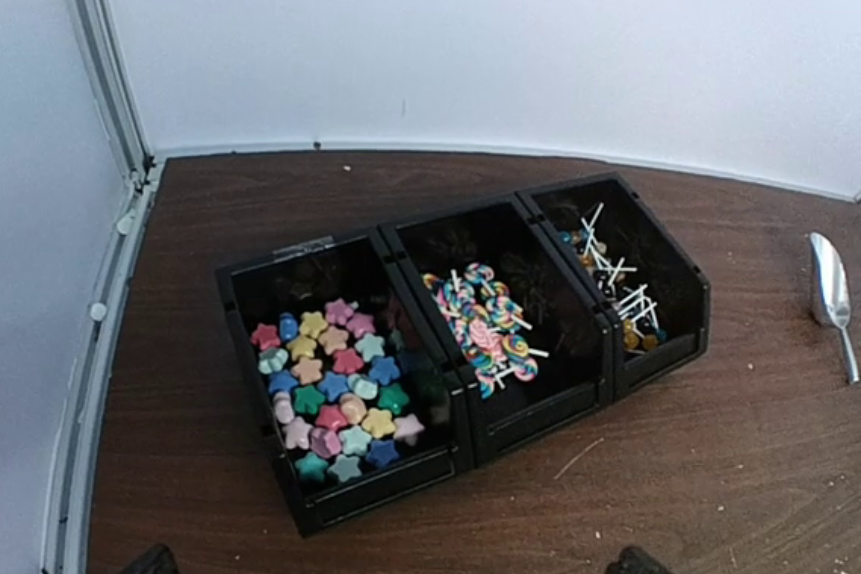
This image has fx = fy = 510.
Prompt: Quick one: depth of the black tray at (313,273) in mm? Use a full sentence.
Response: The black tray at (313,273) has a depth from the camera of 367 mm.

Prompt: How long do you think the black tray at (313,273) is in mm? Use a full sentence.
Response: At its longest, the black tray at (313,273) measures roughly 181 mm.

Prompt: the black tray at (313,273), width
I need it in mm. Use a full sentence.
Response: The width across the black tray at (313,273) works out to 117 mm.

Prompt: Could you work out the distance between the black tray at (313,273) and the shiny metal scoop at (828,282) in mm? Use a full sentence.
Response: The shiny metal scoop at (828,282) lies at a distance from the black tray at (313,273) of about 555 mm.

